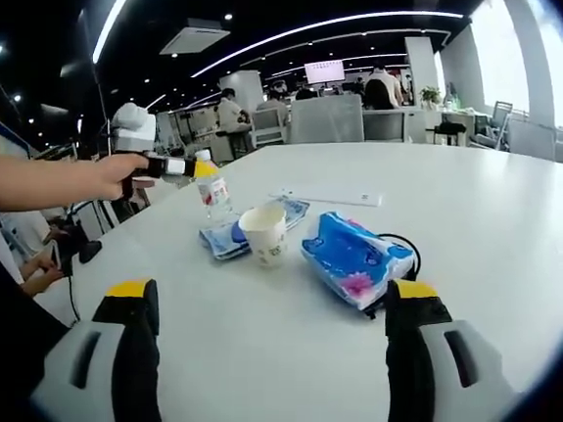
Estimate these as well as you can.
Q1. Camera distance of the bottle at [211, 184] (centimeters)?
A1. 43.2 cm

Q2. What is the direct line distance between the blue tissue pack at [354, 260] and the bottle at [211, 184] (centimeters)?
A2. 32.0 cm

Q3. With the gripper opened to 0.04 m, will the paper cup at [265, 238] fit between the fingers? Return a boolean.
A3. false

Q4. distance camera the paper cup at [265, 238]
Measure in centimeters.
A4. 29.5 cm

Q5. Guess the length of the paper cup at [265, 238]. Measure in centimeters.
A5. 10.0 cm

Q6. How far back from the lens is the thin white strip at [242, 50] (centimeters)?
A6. 397.5 cm

